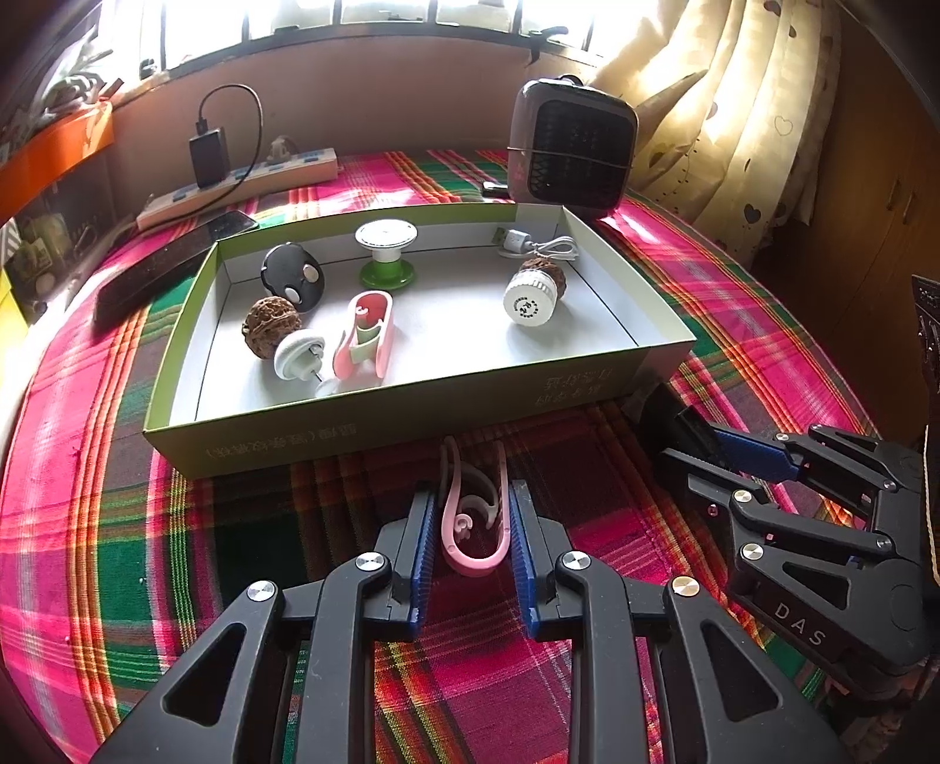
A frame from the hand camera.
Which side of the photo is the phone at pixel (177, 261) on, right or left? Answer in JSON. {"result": "left"}
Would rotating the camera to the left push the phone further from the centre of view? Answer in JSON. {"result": "no"}
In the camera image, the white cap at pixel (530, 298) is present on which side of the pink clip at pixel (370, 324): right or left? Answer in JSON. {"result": "right"}
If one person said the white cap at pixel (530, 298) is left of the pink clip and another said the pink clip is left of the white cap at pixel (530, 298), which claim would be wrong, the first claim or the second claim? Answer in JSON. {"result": "the first claim"}
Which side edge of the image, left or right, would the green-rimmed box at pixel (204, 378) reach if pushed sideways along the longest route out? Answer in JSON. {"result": "right"}
